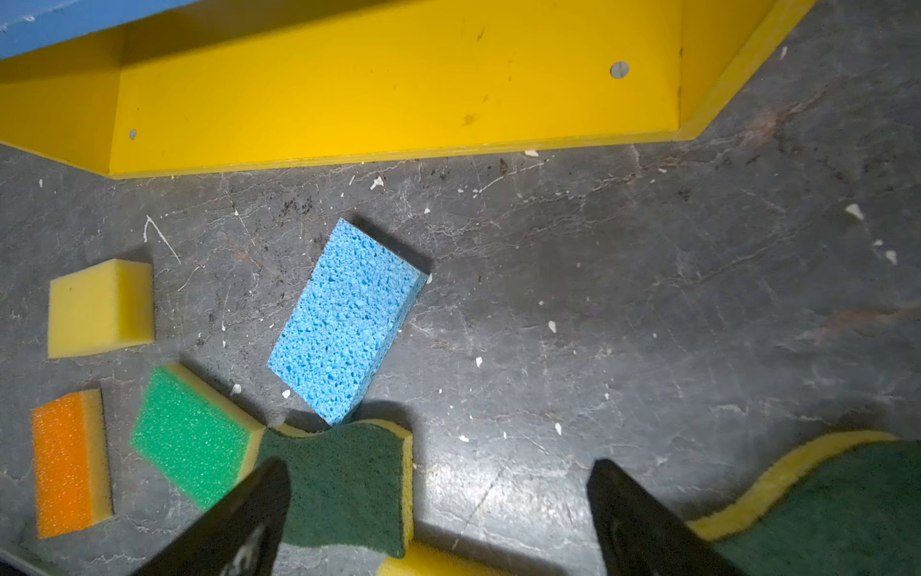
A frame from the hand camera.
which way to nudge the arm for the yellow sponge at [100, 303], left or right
left
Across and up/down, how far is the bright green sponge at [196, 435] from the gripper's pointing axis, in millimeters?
left by 189 millimeters, down by 123 millimeters
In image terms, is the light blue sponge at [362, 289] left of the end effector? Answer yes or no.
yes
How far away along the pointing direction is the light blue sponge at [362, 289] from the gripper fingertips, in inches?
5.6 inches
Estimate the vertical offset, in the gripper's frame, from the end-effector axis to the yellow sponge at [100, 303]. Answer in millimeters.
down by 52 millimeters
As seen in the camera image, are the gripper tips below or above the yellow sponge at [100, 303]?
below
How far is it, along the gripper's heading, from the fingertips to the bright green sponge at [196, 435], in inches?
4.7 inches
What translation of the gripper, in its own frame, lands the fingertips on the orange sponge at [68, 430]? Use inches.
left by 13.7 inches, down by 6.4 inches, forward by 6.2 inches
